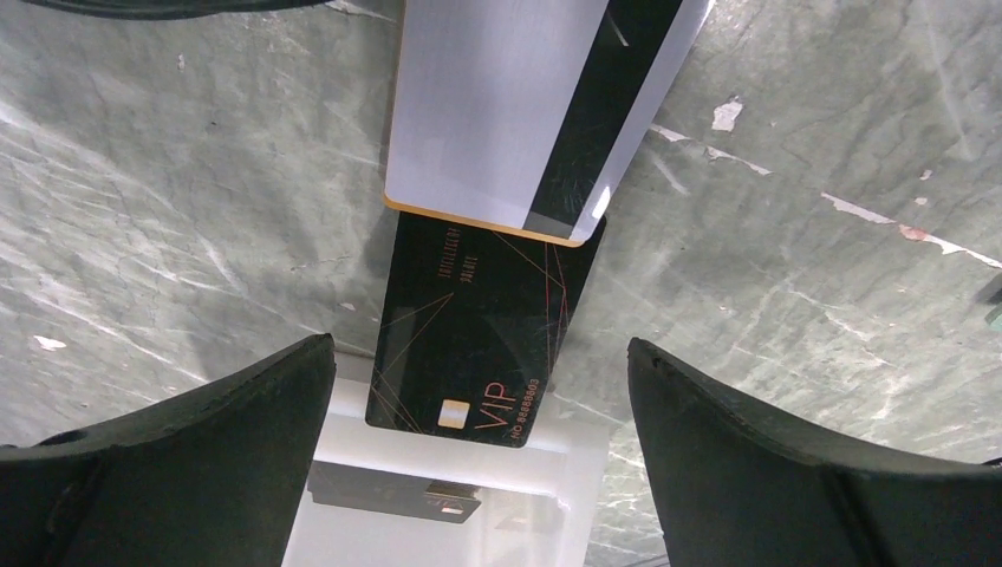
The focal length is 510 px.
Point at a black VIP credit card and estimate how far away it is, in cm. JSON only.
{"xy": [485, 286], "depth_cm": 14.4}
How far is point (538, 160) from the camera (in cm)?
12.2
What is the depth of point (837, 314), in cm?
16.6
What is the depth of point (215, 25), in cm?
10.2
